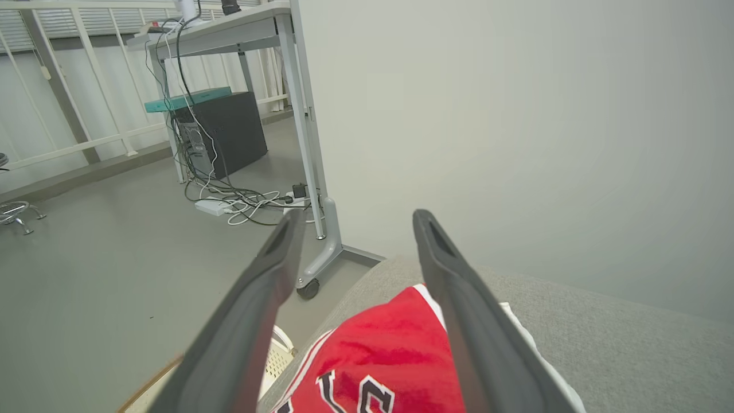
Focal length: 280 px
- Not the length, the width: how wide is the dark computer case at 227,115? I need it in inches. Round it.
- 19 in
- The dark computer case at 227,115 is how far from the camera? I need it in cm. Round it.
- 166 cm
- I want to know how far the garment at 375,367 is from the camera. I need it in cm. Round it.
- 18 cm
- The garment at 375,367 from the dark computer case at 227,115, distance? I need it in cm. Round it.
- 179 cm
